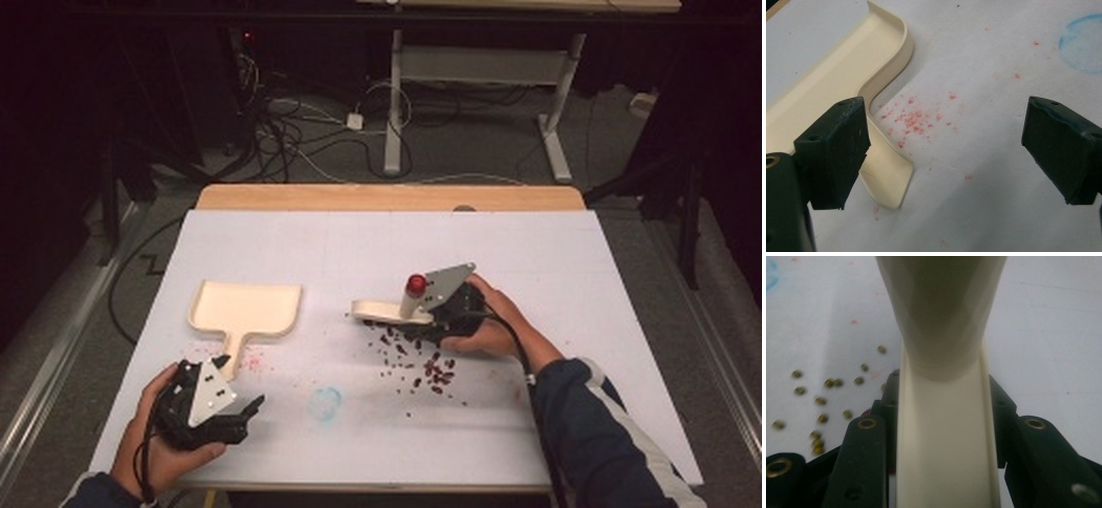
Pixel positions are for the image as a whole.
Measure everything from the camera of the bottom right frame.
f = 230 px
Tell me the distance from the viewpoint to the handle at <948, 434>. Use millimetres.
~74 millimetres
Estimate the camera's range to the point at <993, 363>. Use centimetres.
~17.5 centimetres
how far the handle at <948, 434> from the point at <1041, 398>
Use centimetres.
~12.5 centimetres
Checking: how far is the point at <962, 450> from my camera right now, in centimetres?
~7.1 centimetres
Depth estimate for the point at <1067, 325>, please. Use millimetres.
~223 millimetres
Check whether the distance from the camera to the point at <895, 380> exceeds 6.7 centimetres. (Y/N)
Y
